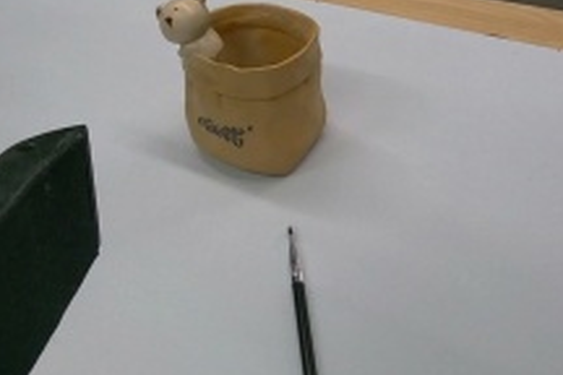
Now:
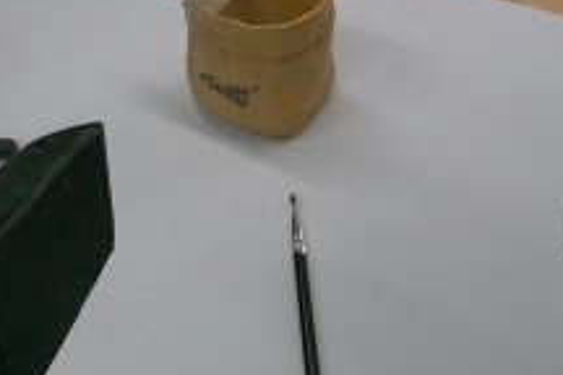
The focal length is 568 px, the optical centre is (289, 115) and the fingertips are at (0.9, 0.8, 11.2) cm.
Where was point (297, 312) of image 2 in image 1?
[297, 338]
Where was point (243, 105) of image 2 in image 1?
[239, 145]
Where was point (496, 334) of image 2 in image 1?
[502, 354]
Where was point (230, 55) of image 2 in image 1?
[224, 98]
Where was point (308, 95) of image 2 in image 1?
[301, 132]
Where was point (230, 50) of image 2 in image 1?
[224, 94]
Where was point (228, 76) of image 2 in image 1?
[223, 119]
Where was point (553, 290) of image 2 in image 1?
[562, 311]
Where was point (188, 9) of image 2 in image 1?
[184, 57]
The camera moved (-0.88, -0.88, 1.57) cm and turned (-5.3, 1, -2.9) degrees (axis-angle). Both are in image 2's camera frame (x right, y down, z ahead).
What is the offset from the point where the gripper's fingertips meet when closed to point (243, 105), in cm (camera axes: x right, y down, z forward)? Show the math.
In image 1: (239, 145)
Lens distortion: small
Corrected for the turn = (239, 145) rotated by (5.3, -1, 2.9) degrees = (229, 90)
Shift in y = 90 - 105 = -15 px
Pixels from centre = 90 - 115 = -25 px
Depth = (focal length * move down - pixels from centre * move ahead) / shift = (568 * (-0.88) - (-25) * 1.57) / (-15) = (-499.84 - (-39.25)) / (-15) = -460.59 / (-15) = 30.7 cm
Right of the camera = (x - centre x) * depth / focal length = (243 - 289) * 30.7 / 568 = -2.5 cm
Down from the camera = (y - centre y) * depth / focal length = (105 - 115) * 30.7 / 568 = -0.5 cm
Offset = (right, down, depth) - fingertips = (-2.5, -0.5, 30.7) - (0.9, 0.8, 11.2) = (-3.4, -1.3, 19.5) cm
Between the fingers? no
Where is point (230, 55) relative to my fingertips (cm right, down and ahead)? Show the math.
In image 1: (224, 98)
Lens distortion: small
Corrected for the turn = (224, 98) rotated by (5.3, -1, 2.9) degrees = (216, 41)
Shift in x = 216 - 230 = -14 px
Pixels from centre = 216 - 289 = -73 px
Depth = (focal length * move right - pixels from centre * move ahead) / shift = (568 * (-0.88) - (-73) * 1.57) / (-14) = (-499.84 - (-114.61)) / (-14) = -385.23 / (-14) = 27.5 cm
Right of the camera = (x - centre x) * depth / focal length = (230 - 289) * 27.5 / 568 = -2.9 cm
Down from the camera = (y - centre y) * depth / focal length = (55 - 115) * 27.5 / 568 = -2.9 cm
Offset = (right, down, depth) - fingertips = (-2.9, -2.9, 27.5) - (0.9, 0.8, 11.2) = (-3.8, -3.7, 16.3) cm
Between the fingers? no
